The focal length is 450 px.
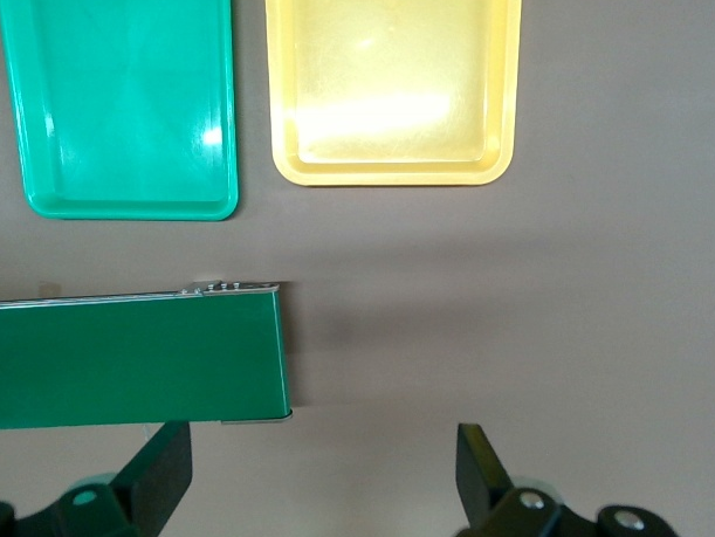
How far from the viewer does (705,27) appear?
0.487 m

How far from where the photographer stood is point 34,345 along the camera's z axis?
0.515 m

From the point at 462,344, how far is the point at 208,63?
450 mm

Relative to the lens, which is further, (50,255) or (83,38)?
(50,255)

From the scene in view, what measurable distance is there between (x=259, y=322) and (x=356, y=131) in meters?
0.243

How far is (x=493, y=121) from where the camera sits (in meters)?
0.504

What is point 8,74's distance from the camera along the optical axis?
50.3cm

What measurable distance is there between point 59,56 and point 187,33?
0.154 meters

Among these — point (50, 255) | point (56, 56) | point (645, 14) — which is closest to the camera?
point (645, 14)

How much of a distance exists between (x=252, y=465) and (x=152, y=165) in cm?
41.2

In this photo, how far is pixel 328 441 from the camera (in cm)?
60.5

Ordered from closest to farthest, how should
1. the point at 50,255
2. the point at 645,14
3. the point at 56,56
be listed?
the point at 645,14
the point at 56,56
the point at 50,255

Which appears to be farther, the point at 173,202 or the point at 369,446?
the point at 369,446

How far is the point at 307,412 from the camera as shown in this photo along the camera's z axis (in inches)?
23.51

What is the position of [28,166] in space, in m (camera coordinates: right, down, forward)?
(-0.382, -0.118, 0.522)

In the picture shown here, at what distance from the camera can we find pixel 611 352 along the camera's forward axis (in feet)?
1.856

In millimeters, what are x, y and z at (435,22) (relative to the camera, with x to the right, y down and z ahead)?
(86, -270, 494)

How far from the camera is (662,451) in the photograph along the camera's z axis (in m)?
0.589

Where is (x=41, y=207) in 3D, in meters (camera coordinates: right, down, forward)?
(-0.374, -0.072, 0.532)

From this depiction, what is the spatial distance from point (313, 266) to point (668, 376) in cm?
47.2

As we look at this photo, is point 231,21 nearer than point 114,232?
Yes

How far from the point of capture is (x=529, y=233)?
54.0cm

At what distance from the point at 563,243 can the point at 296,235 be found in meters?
0.321
